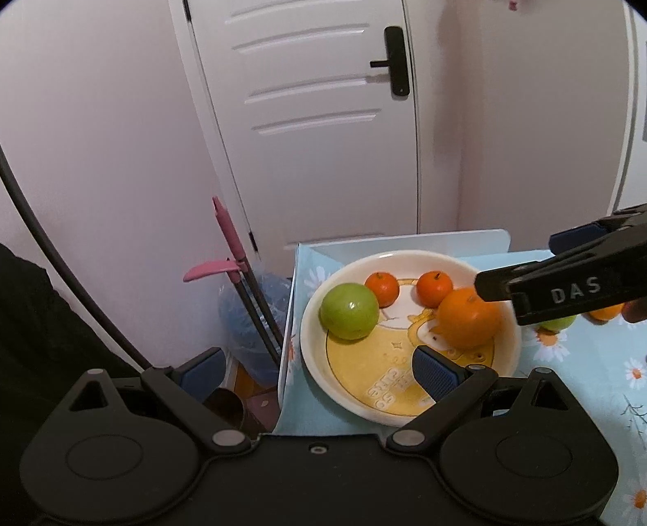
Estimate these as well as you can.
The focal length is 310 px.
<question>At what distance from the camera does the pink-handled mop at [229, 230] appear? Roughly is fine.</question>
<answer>45 cm</answer>
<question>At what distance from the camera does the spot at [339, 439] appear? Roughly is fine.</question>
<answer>6 cm</answer>
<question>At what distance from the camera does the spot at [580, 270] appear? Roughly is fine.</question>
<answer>9 cm</answer>
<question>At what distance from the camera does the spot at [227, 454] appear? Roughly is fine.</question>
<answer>5 cm</answer>
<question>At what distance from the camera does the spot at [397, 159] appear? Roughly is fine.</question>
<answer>114 cm</answer>
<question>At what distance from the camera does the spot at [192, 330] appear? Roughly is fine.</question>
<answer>89 cm</answer>
